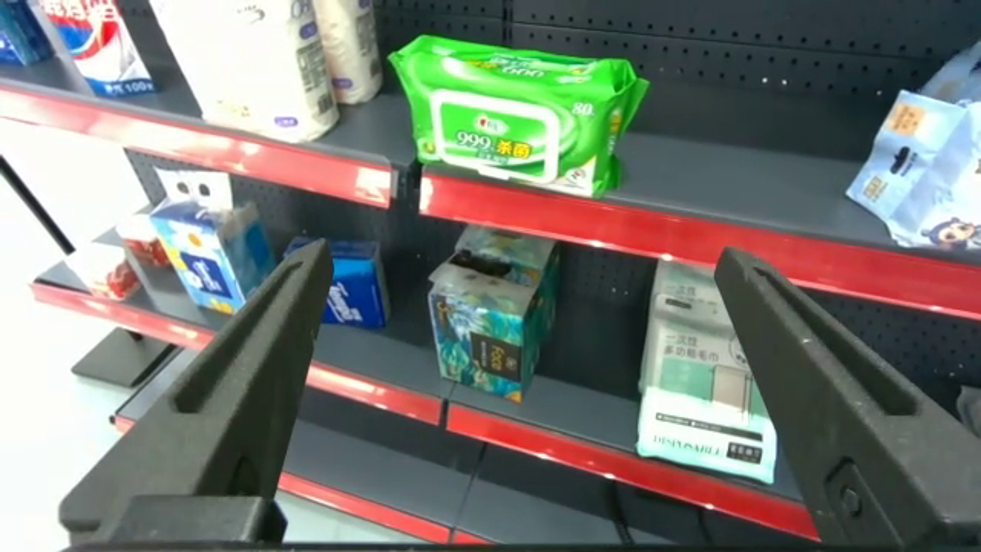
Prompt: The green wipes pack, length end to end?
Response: About 7.9in, I think.

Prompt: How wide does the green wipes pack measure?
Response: The green wipes pack: about 4.6in.

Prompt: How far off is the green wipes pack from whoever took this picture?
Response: About 17.0in.

